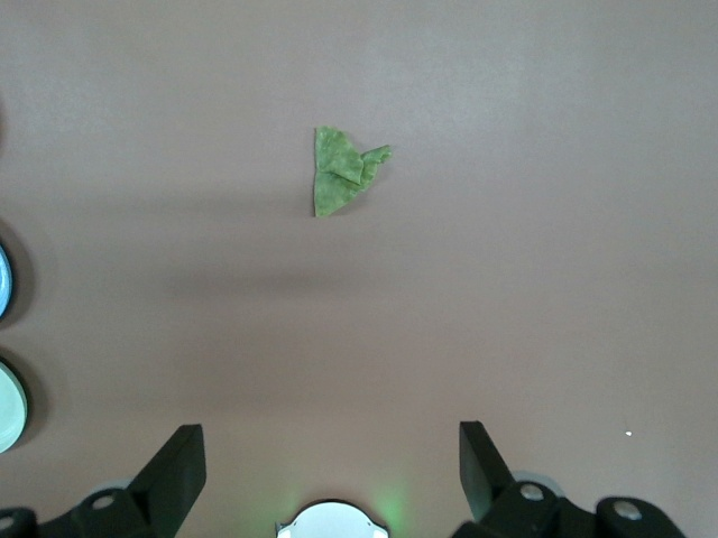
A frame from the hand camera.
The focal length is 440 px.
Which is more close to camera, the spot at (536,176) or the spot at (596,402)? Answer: The spot at (536,176)
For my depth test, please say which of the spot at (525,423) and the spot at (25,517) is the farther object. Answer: The spot at (525,423)
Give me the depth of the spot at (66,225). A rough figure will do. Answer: Approximately 59 centimetres
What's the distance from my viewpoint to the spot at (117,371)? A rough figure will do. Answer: Approximately 65 centimetres
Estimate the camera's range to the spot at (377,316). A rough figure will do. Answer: Approximately 63 centimetres
